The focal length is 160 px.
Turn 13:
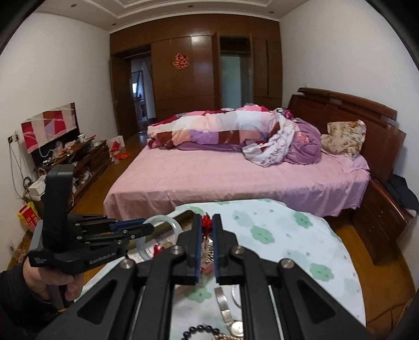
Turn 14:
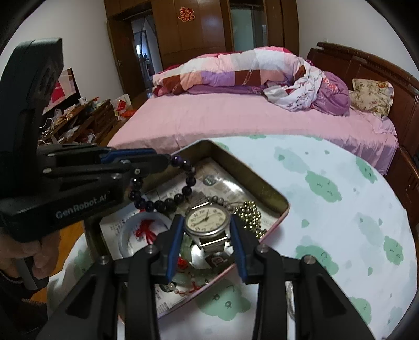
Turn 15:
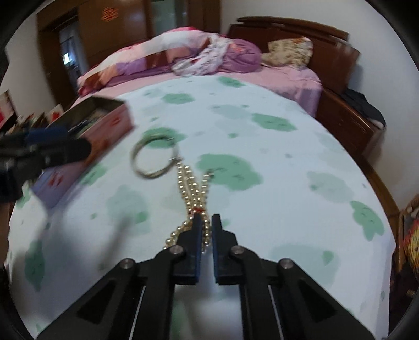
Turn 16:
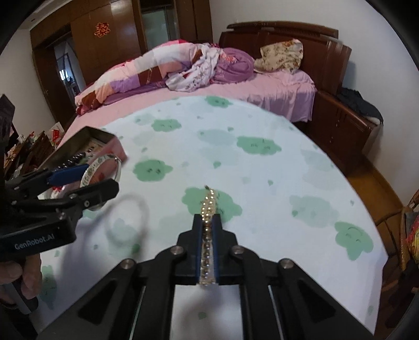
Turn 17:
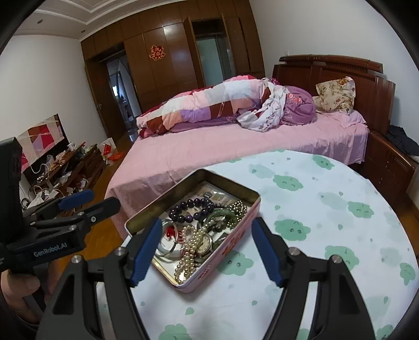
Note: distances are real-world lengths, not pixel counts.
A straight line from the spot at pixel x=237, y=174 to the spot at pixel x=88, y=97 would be 334 centimeters long.
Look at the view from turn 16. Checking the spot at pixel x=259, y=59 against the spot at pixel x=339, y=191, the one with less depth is the spot at pixel x=339, y=191.
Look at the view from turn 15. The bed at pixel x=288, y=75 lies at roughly 88 centimeters from the camera.
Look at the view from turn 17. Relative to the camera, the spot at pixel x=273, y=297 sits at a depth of 15 centimeters.
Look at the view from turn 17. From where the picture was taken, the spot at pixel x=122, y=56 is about 275 centimeters away.
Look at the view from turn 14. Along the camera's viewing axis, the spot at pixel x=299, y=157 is 24 centimeters out.
